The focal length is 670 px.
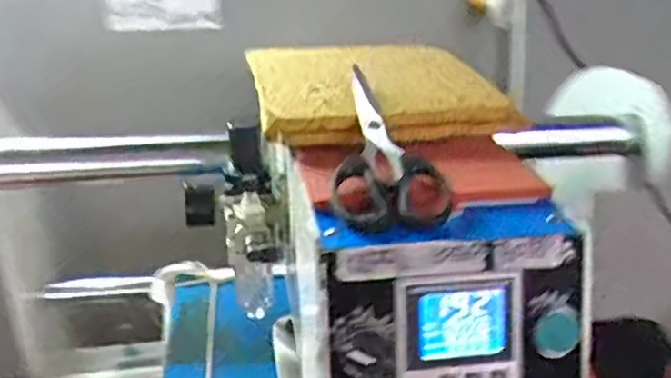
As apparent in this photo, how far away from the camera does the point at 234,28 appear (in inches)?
51.83

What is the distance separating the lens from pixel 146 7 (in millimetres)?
950

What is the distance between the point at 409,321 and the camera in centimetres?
37.5

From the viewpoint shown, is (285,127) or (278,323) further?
(278,323)

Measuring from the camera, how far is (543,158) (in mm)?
814

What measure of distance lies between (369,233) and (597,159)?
19.49 inches

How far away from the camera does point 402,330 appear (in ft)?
1.227

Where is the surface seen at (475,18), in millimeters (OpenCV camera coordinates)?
(208, -254, 1005)

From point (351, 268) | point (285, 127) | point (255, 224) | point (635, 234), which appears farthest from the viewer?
point (635, 234)

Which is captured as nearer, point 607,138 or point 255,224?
point 255,224

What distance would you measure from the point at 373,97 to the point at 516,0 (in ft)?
1.787

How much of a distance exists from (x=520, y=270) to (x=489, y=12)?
2.268ft

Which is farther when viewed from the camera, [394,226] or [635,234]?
[635,234]

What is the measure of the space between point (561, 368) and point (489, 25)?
0.704m

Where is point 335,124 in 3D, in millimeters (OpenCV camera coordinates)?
(0, -45, 469)

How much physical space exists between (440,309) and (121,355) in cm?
81.6

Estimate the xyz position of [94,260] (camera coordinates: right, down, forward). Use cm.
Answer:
(-37.3, 11.0, 104.3)

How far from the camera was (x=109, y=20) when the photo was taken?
946mm

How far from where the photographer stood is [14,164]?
0.679 metres

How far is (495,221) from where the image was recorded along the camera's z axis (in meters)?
0.410

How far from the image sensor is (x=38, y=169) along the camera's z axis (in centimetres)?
68.3

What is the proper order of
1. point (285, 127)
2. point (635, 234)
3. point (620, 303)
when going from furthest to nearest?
point (620, 303) > point (635, 234) > point (285, 127)

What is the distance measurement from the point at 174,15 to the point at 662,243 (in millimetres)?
759
